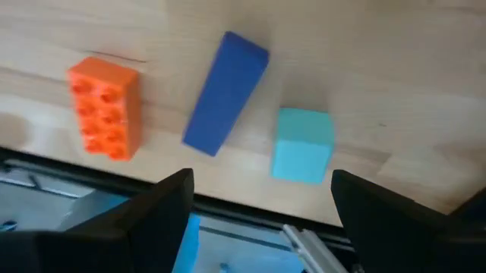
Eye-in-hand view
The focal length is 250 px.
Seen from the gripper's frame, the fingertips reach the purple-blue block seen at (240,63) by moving one centimetre left, five centimetres up and three centimetres forward.
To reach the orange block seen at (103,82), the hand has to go left.
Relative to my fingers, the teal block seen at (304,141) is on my right.
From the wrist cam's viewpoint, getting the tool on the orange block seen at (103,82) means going up.
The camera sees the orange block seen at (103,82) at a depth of thirteen centimetres.
